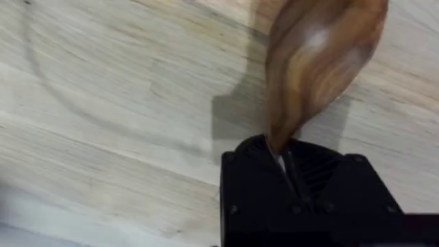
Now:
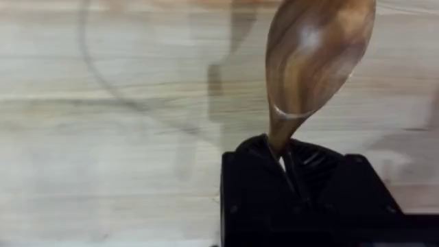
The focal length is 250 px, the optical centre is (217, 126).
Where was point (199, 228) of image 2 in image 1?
out of view
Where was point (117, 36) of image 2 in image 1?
out of view
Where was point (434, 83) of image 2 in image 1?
out of view
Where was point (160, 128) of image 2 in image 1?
[355, 132]
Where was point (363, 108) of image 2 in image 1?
out of view
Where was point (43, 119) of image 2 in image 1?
[204, 47]
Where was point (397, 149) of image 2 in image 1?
out of view
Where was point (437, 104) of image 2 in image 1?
out of view
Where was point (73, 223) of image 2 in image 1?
[143, 203]
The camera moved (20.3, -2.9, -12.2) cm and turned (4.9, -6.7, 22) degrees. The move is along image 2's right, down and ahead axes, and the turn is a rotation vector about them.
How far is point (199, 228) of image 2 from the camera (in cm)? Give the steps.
Same point in image 1: out of view, so can't triangulate
Depth by eye: about 37.8 cm
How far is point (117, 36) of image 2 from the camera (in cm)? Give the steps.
Same point in image 1: out of view, so can't triangulate
Depth by eye: about 26.7 cm
